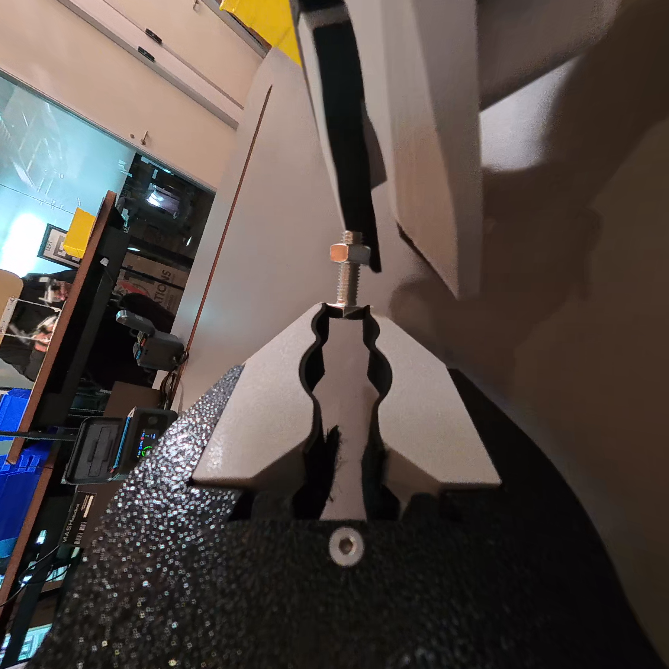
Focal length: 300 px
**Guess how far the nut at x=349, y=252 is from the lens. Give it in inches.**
approximately 4.9 in

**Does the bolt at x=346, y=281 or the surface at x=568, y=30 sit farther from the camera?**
the bolt at x=346, y=281

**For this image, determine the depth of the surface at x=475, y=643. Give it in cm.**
approximately 3.9 cm

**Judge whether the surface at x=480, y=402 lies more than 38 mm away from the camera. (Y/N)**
Y

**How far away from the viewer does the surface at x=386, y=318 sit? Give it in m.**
approximately 0.120 m

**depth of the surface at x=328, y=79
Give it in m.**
approximately 0.113 m

